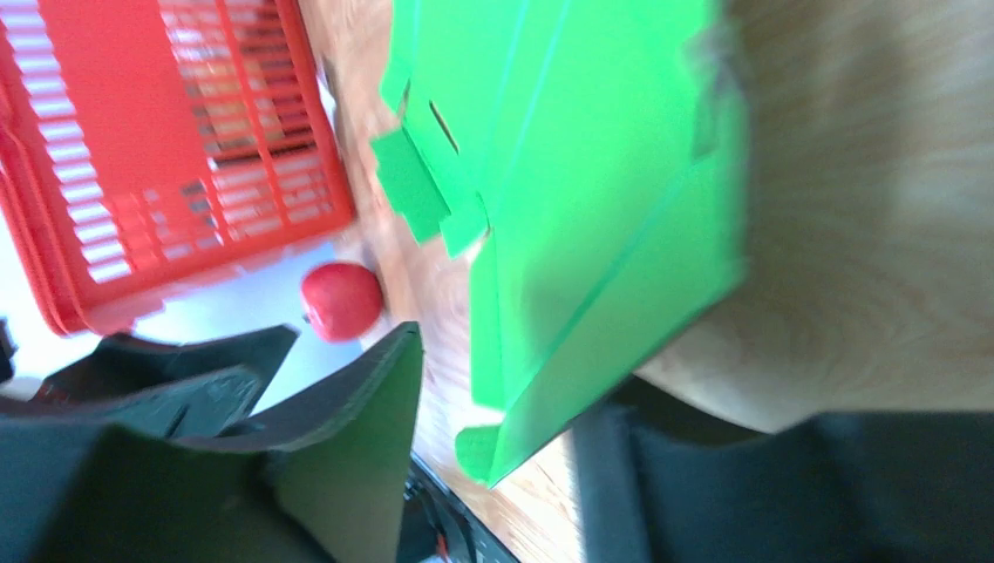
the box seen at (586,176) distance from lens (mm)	130
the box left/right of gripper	right
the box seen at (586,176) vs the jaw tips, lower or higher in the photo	higher
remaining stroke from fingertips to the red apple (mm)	192
